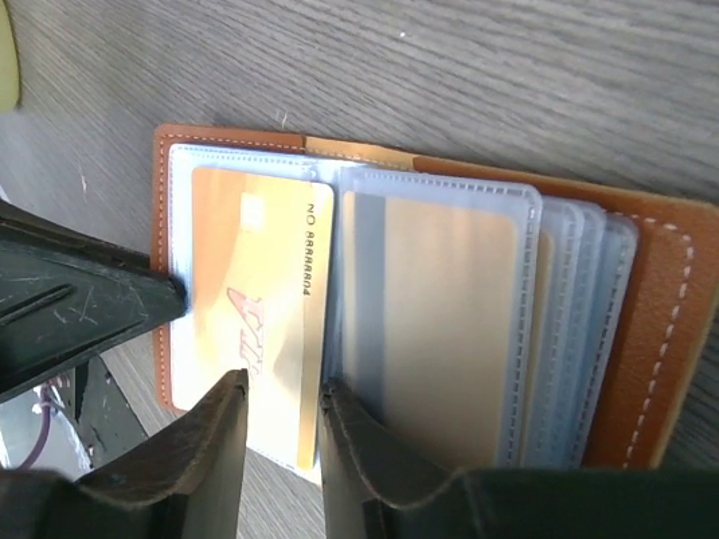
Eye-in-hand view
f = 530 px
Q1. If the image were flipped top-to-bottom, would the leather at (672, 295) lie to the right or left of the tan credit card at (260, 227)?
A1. right

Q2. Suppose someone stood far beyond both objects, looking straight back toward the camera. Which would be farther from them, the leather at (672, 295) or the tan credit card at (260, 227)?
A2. the leather

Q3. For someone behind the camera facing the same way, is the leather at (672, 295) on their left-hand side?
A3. no

